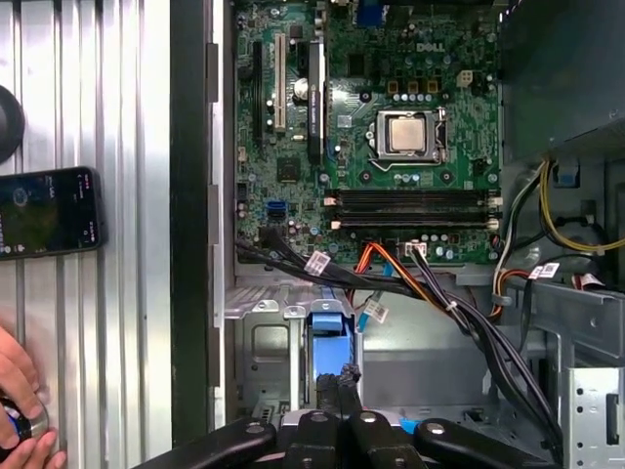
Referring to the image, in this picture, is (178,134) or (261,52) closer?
(178,134)

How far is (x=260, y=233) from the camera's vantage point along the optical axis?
1.052ft

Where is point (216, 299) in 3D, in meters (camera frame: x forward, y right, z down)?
(0.206, -0.051, 0.032)

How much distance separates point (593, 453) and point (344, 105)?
31.0 centimetres

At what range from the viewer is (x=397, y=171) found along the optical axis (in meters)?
0.357

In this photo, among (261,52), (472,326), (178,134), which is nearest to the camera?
(178,134)

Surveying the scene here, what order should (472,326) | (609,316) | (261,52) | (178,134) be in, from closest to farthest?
(178,134) → (609,316) → (472,326) → (261,52)

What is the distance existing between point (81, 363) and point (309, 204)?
27.0 cm

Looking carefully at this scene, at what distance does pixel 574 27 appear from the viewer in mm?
267

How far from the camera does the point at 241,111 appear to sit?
0.356 metres

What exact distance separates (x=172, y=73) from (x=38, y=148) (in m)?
0.259

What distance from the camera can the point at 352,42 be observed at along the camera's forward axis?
35.8 centimetres

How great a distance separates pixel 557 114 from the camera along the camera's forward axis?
0.286 meters

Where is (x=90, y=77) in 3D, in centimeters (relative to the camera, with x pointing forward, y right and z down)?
(37.2, -21.6, -15.7)

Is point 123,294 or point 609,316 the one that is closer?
point 609,316

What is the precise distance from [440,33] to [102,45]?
325 mm

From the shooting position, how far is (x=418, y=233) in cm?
35.4

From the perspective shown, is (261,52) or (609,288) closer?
(609,288)

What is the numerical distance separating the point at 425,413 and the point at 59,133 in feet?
1.462

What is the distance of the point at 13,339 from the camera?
35.6 centimetres

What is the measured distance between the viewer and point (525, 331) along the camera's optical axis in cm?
29.0

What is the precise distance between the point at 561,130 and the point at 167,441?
0.433 metres

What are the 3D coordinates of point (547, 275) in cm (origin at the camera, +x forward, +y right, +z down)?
(28.3, 17.4, 2.7)
